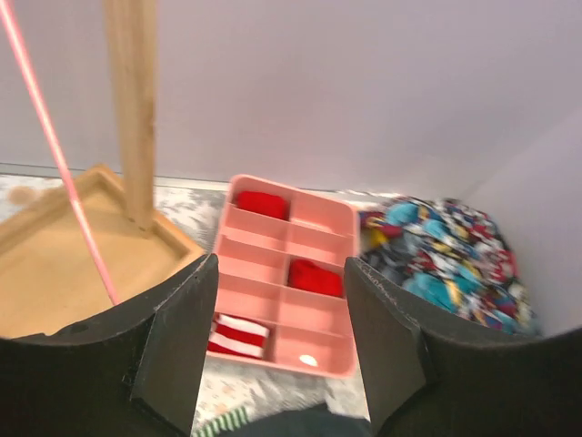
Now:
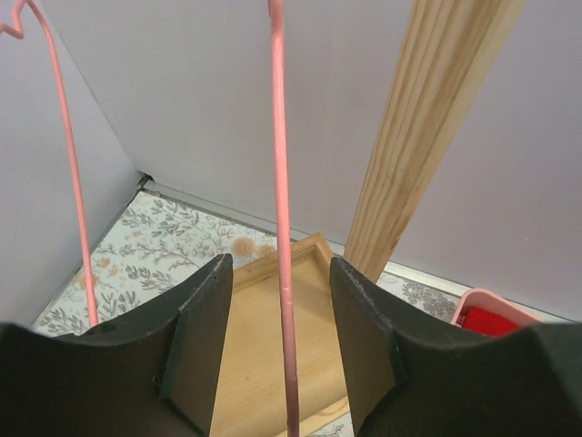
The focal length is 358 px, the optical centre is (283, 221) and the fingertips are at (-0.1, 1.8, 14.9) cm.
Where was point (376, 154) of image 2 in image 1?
[110, 51]
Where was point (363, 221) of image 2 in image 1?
[122, 118]
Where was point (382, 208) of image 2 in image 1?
[130, 100]
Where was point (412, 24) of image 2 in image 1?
out of view
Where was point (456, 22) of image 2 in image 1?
out of view
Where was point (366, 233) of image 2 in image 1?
[128, 128]
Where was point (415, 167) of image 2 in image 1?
[137, 48]
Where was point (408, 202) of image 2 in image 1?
[146, 86]
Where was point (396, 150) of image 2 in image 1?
[121, 42]
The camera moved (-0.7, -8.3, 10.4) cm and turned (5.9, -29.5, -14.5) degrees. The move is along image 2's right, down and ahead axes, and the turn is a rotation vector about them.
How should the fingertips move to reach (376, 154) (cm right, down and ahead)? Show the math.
Same point in image 1: (110, 51)
Lens distortion: small
Corrected for the turn = (110, 51) rotated by (-5.9, 29.5, 14.5) degrees = (345, 93)
Disparity in y = 93 - 154 = -61 px
Pixels from centre = 93 - 221 = -128 px
Depth = (focal length * move down - pixels from centre * move ahead) / disparity = (358 * (-8.3) - (-128) * 10.4) / (-61) = (-2971.4 - (-1331.2)) / (-61) = -1640.2 / (-61) = 26.9 cm
Right of the camera = (x - centre x) * depth / focal length = (376 - 283) * 26.9 / 358 = 7.0 cm
Down from the camera = (y - centre y) * depth / focal length = (154 - 221) * 26.9 / 358 = -5.0 cm
Offset = (right, down, depth) - fingertips = (7.0, -5.0, 26.9) - (-0.1, 1.8, 14.9) = (7.1, -6.8, 12.0) cm
Between the fingers? no
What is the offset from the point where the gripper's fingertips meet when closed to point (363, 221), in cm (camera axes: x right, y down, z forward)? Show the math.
Same point in image 1: (122, 118)
Lens distortion: small
Corrected for the turn = (122, 118) rotated by (-5.9, 29.5, 14.5) degrees = (339, 152)
Disparity in y = 152 - 221 = -69 px
Pixels from centre = 152 - 221 = -69 px
Depth = (focal length * move down - pixels from centre * move ahead) / disparity = (358 * (-8.3) - (-69) * 10.4) / (-69) = (-2971.4 - (-717.6)) / (-69) = -2253.8 / (-69) = 32.7 cm
Right of the camera = (x - centre x) * depth / focal length = (363 - 283) * 32.7 / 358 = 7.3 cm
Down from the camera = (y - centre y) * depth / focal length = (221 - 221) * 32.7 / 358 = 0.0 cm
Offset = (right, down, depth) - fingertips = (7.3, 0.0, 32.7) - (-0.1, 1.8, 14.9) = (7.4, -1.8, 17.8) cm
Between the fingers? no
